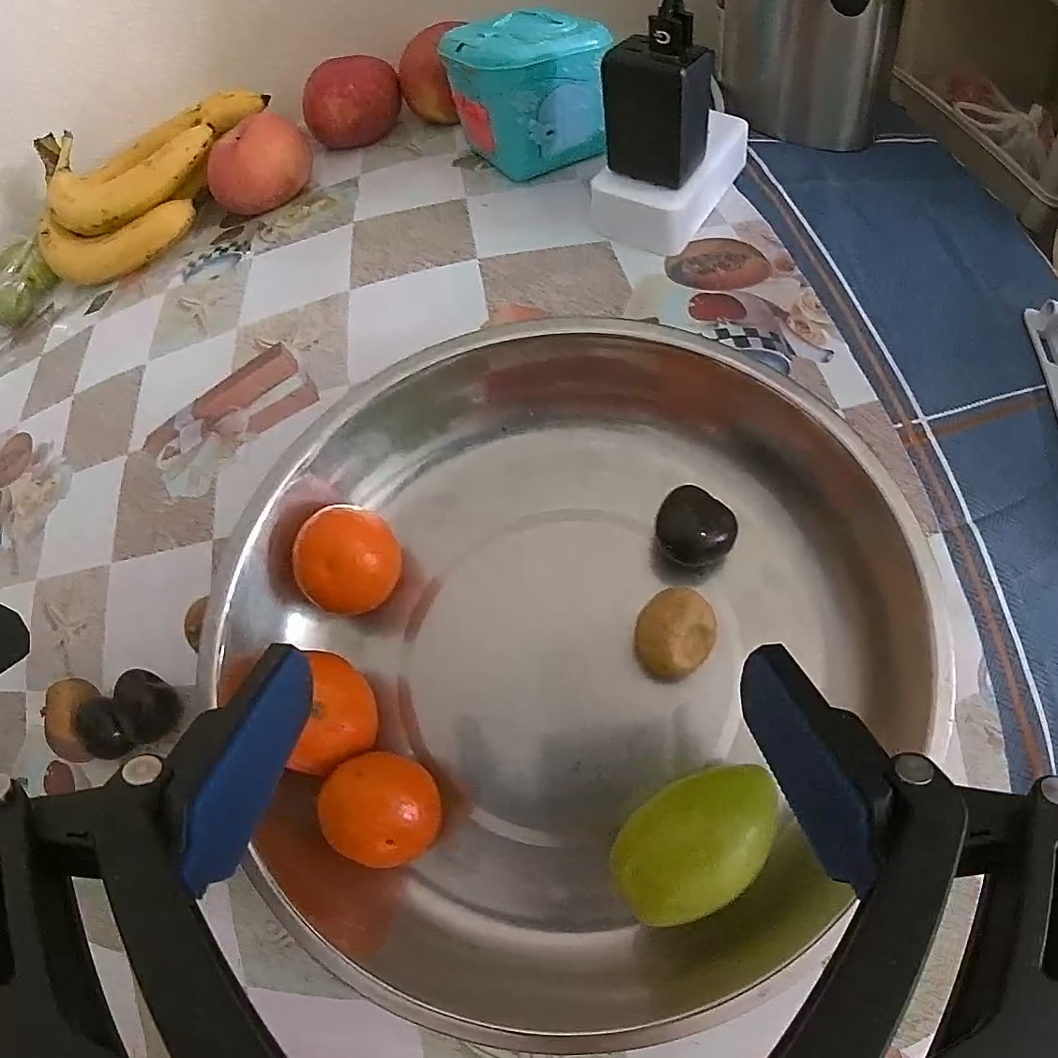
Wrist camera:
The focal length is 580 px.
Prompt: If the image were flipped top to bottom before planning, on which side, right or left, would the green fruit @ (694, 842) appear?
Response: right

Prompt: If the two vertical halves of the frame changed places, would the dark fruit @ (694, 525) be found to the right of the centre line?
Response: no

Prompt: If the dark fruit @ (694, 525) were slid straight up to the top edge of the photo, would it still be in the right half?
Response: yes

